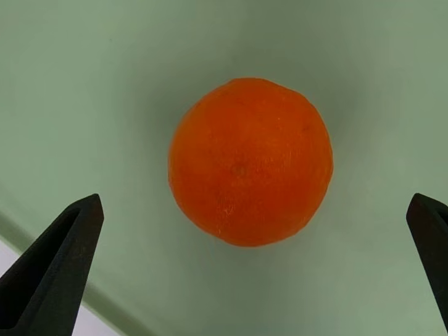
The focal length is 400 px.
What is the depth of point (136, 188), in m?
0.23
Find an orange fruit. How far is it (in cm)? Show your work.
Pixel: (250, 161)
Edges: (219, 238), (282, 85)
Apparent span = sqrt((282 - 219)**2 + (238 - 85)**2) = 165 px
Physical span ~ 6.7 cm
Distance = focal length * physical span / apparent span = 400 * 6.7 / 165 = 16.2 cm
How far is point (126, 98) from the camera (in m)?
0.23
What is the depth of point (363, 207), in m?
0.22
